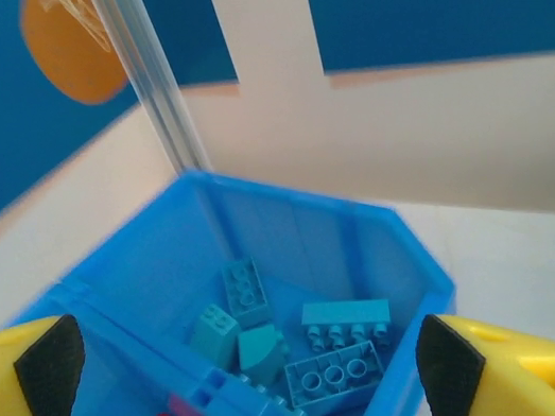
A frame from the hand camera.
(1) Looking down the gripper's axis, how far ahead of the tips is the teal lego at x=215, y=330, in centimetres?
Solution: 17.3 centimetres
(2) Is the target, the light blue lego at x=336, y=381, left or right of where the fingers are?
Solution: right
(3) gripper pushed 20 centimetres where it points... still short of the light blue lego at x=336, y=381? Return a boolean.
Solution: false
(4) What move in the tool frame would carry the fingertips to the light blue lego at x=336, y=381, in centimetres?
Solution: 6.3 centimetres to the right / 17.7 centimetres down / 13.0 centimetres forward
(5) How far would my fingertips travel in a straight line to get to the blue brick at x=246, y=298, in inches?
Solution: 11.1 inches
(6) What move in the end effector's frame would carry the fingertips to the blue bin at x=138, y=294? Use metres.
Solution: 0.092 metres to the left / 0.170 metres down / 0.211 metres forward
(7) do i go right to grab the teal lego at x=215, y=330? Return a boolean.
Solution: false
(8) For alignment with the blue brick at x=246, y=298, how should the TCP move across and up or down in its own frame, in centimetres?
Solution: 0.1 centimetres to the right / 18.0 centimetres down
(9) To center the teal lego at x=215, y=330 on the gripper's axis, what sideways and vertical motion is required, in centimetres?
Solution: 2.3 centimetres to the left / 17.3 centimetres down
